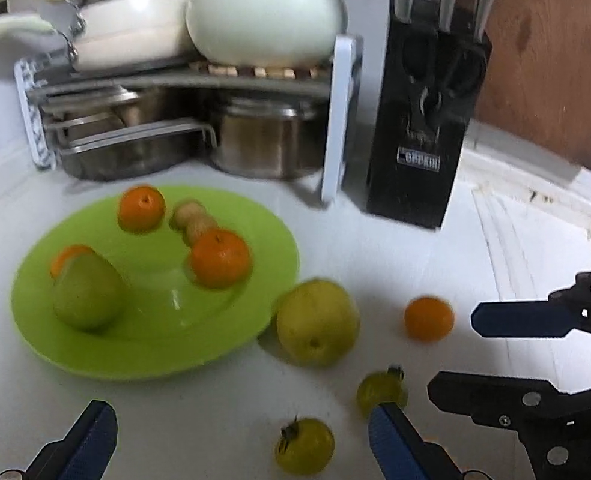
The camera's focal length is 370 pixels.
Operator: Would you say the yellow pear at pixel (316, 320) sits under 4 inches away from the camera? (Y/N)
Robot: N
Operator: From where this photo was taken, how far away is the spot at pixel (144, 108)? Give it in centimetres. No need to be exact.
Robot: The camera is 37 centimetres from the spot at pixel (144, 108).
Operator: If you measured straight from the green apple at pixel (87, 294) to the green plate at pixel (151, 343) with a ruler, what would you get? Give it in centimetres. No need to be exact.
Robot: About 5 centimetres.
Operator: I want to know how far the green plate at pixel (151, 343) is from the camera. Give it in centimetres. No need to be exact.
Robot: I'd estimate 20 centimetres.
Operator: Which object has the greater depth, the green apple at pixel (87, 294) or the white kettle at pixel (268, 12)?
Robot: The more distant is the white kettle.
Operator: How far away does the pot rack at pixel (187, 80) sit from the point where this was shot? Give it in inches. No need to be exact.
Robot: Around 13 inches.
